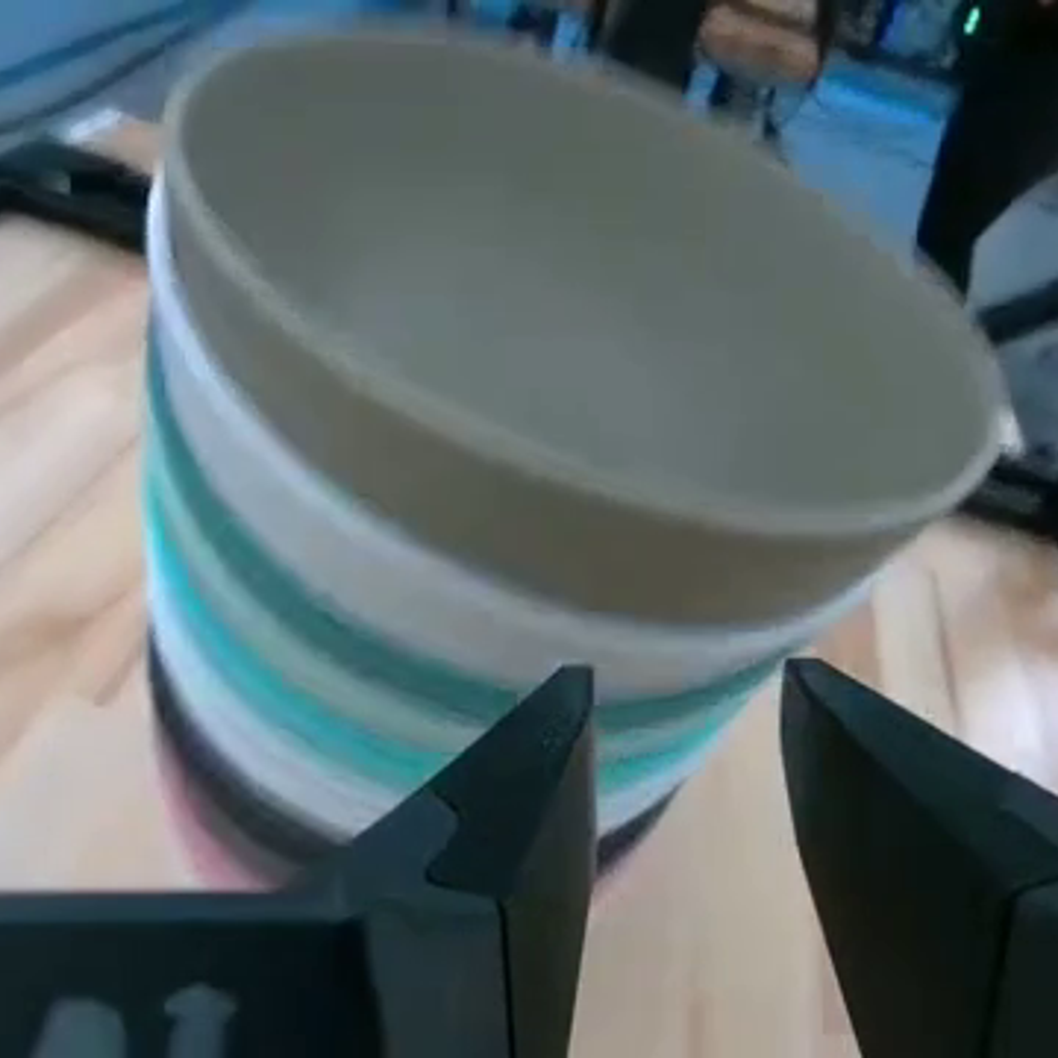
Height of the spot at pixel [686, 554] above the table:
9.8 in
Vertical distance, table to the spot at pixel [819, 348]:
9.4 in
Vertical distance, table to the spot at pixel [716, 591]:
9.5 in
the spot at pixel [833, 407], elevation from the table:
9.2 in
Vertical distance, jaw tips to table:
9.7 in
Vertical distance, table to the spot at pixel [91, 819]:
0.0 in
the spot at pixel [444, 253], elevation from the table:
9.1 in
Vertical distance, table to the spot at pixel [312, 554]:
8.9 in
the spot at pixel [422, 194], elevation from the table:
9.5 in
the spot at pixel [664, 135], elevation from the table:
10.4 in
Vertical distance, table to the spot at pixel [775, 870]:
0.0 in
